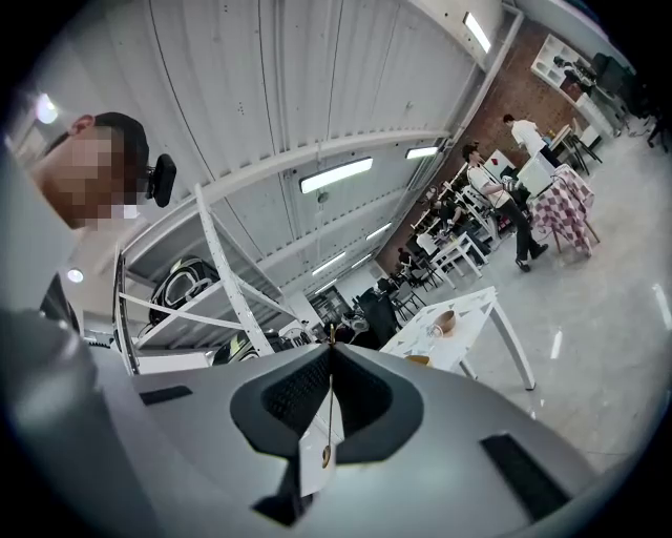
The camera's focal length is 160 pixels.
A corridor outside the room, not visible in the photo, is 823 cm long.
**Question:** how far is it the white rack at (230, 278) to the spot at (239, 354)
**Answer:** Looks like 0.4 m.

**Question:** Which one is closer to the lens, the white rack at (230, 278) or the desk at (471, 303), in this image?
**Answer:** The white rack, it seems.

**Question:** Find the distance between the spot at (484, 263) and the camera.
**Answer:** I'd estimate 2.6 m.

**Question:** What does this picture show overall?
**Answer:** A tilted fisheye view past a gripper's dark fingers shows a large workshop-like room with white tables, shelving, ceiling lights and several people.

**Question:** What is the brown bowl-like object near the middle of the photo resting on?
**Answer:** A white table

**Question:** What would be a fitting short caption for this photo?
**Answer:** Gripper's view of a busy indoor workspace

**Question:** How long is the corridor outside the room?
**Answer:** The corridor is 823 cm long.

